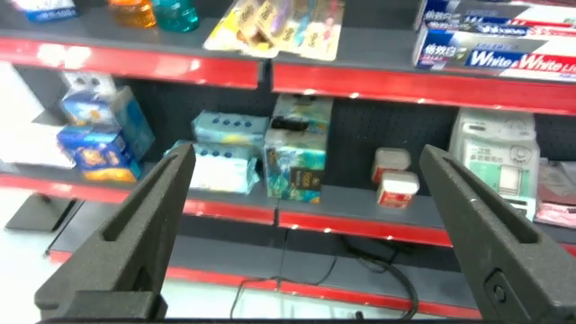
Operator: How far would I have to move to get from the green box at (299, 148) to the point at (103, 102) in a straight line? [centimeters]
Robot: approx. 48.6 cm
Operator: Estimate the camera's range to the point at (103, 102). [centimeters]
Robot: approx. 69.2 cm
Operator: Where along the depth axis is the green box at (299, 148), counting from the camera? [centimeters]
Robot: approx. 61.0 cm
Operator: how far away is the point at (142, 143) from the camera in this shot
[centimeters]
Robot: approx. 81.6 cm
Operator: distance from camera to the point at (471, 72)? [centimeters]
Robot: approx. 42.3 cm
Operator: How far would I have to move to get from the point at (532, 58) to the point at (545, 160) in a straight line? [centimeters]
Robot: approx. 56.2 cm
Operator: At what distance from the camera does the point at (490, 74) appear? [centimeters]
Robot: approx. 42.3 cm
Operator: Along the viewing direction, how far away is the point at (532, 58)? [centimeters]
Robot: approx. 40.0 cm
